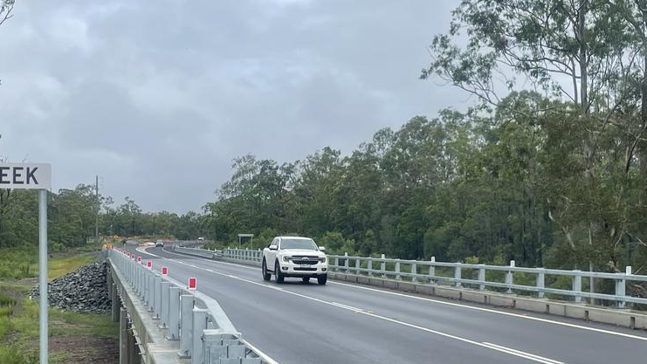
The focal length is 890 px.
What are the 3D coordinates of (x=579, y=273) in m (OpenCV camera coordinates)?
(5.95, 2.13, 21.36)

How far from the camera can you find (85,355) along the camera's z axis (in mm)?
29994

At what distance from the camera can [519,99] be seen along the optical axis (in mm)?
45615

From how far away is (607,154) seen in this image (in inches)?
1482

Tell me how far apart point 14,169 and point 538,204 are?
6510 centimetres

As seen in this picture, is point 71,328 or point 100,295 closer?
point 71,328

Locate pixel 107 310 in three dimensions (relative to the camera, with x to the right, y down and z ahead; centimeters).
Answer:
(-1247, 743, 5079)

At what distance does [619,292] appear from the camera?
20758 mm

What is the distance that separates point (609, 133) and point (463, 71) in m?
8.13

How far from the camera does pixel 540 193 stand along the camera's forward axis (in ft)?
109

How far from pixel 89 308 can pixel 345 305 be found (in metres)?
30.2

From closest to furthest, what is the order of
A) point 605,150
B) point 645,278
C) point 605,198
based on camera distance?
1. point 645,278
2. point 605,198
3. point 605,150

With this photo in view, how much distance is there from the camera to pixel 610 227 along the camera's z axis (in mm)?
30066

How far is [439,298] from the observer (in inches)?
1152

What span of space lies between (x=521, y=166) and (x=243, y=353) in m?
29.4

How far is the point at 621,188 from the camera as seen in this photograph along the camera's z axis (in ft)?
103

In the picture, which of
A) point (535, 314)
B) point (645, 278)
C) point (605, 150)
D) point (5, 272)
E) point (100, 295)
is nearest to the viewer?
point (645, 278)

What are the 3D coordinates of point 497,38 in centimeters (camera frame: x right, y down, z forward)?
(753, -624, 3915)

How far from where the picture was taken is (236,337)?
8530 mm

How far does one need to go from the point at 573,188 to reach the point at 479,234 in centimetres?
4738

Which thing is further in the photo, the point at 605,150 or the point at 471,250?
the point at 471,250

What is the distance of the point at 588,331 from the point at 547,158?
13.8m

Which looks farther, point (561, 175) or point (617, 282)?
point (561, 175)
